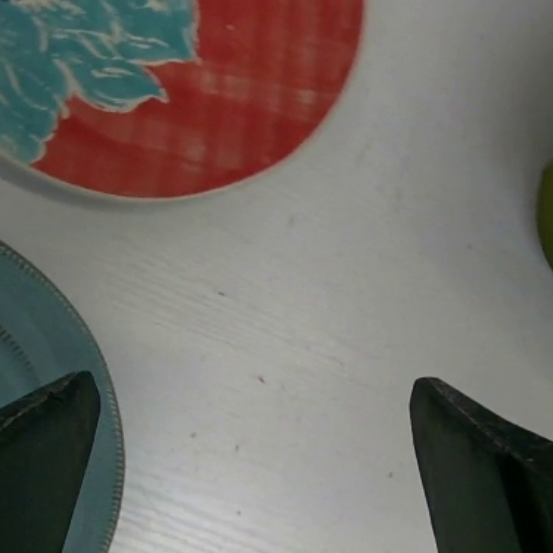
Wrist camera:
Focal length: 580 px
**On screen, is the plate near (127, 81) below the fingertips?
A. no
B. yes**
A

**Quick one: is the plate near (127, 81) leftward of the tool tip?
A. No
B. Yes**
B

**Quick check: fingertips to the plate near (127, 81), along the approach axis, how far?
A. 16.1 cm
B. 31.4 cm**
A

